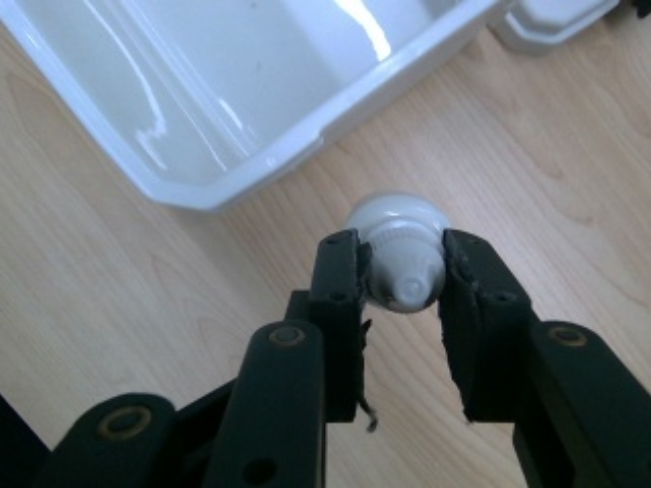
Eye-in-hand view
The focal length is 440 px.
Query: In this photo, does point x=212, y=261 lie less than 160 millimeters from the point the shot was taken from? Return a boolean.
Result: false
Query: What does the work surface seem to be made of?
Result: Light wood or wood-look laminate
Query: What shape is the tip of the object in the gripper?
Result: A rounded, tapered cone
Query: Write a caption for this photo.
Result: A black robotic gripper grasps a pale bottle-like object near a glossy white container.
Query: Depth to the point at pixel x=401, y=267, please. Answer in millimetres. Tell me briefly.
Result: 94 millimeters, roughly.
Query: Give me the range from the camera to point x=214, y=220. Answer in millimetres. Tell me briefly.
Result: Roughly 261 millimeters from the viewpoint.
